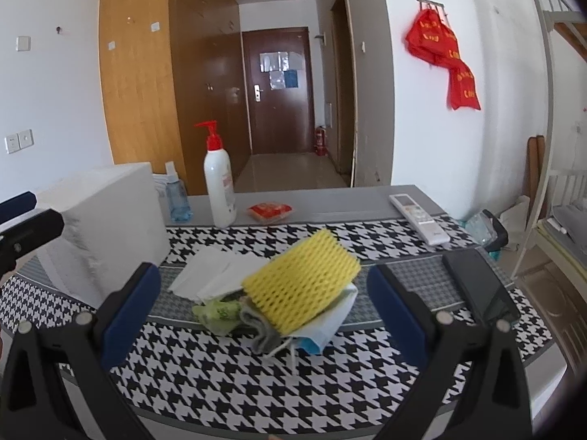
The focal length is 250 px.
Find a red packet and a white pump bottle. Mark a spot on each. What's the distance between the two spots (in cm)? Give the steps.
Red packet: at (270, 211), depth ≈ 46.9 cm
White pump bottle: at (219, 186), depth ≈ 43.9 cm
Offset across the image ≈ 10.2 cm
Depth offset = 46.9 − 43.9 = 3.0 cm
Total distance = √(offset across the image² + depth offset²) = √(10.2² + 3.0²) = 10.6 cm
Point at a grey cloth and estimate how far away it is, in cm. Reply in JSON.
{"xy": [261, 327], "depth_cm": 20.7}
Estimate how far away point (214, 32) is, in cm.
204.5
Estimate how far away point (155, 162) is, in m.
1.54
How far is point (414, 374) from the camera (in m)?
0.16
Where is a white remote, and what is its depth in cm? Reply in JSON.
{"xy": [419, 217], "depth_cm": 39.0}
